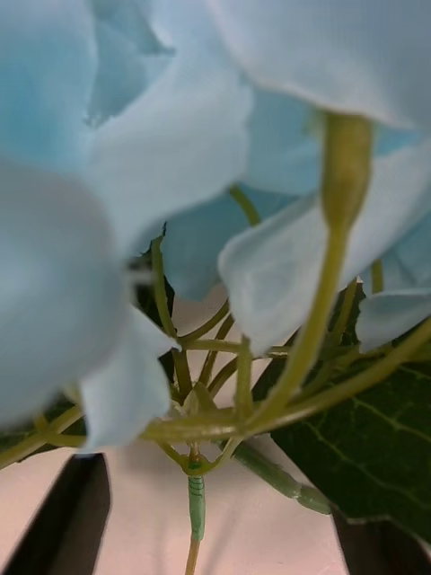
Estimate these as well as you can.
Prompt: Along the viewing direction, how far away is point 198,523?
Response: 96 mm.

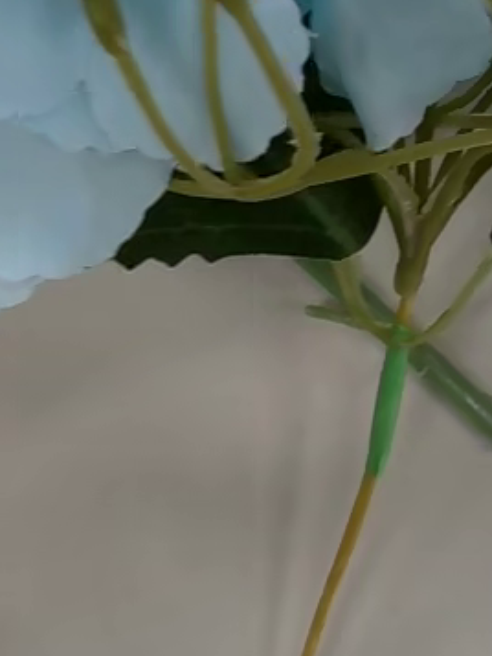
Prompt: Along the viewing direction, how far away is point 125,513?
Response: 164 mm.

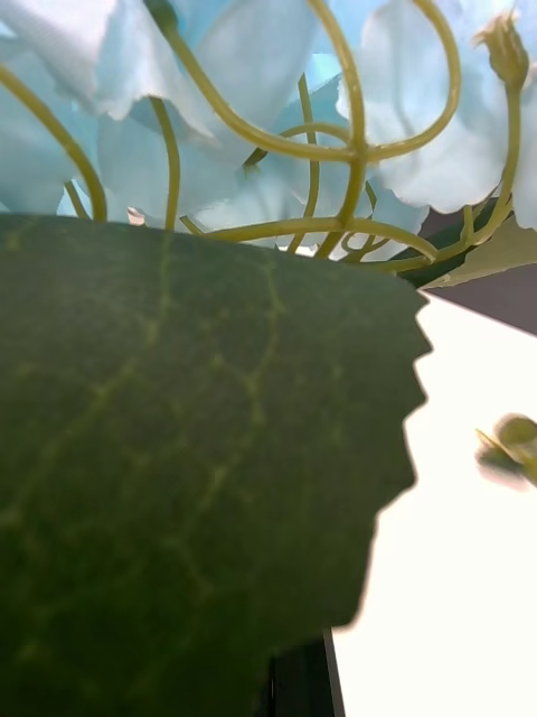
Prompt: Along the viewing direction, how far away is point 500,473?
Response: 369 mm.

